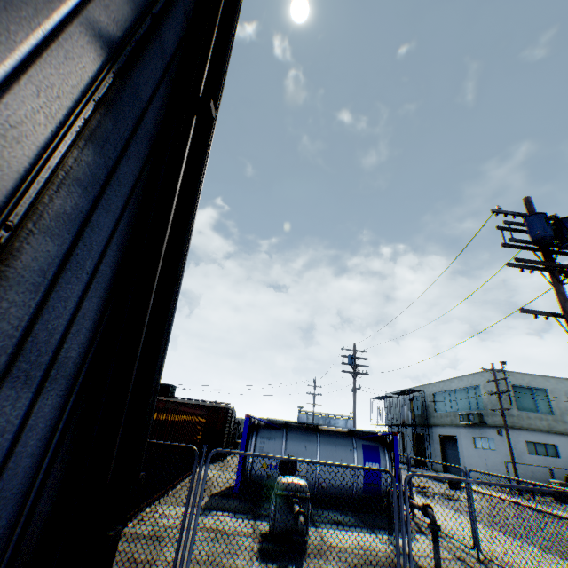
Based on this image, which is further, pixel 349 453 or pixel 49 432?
pixel 349 453

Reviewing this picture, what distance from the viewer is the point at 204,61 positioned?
425cm

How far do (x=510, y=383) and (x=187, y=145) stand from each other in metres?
35.2

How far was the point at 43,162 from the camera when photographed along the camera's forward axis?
1.84m

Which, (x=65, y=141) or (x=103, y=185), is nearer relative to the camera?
(x=65, y=141)

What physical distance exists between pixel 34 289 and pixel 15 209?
20.8 inches

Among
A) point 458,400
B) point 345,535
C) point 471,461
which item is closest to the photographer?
point 345,535

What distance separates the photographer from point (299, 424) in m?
13.3

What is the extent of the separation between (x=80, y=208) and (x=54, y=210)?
10.0 inches

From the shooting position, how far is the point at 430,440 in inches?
1433

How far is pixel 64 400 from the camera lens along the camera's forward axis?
2.34 meters

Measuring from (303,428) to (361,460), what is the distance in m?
2.73

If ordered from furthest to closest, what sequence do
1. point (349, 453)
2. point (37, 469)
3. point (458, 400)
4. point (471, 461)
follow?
point (458, 400), point (471, 461), point (349, 453), point (37, 469)

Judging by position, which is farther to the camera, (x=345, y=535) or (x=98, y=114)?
(x=345, y=535)

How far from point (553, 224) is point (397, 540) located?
330 inches

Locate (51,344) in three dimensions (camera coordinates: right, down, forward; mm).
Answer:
(-1732, 452, 2111)

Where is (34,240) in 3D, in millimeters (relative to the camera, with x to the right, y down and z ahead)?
(-1627, -280, 1850)

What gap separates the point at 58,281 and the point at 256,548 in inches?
316

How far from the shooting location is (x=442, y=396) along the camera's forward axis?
35375mm

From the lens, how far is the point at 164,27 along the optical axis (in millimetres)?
3125

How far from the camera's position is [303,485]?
7949 mm

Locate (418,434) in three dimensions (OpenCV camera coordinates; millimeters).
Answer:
(19515, 21833, 41219)

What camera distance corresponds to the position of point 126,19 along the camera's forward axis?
247 cm
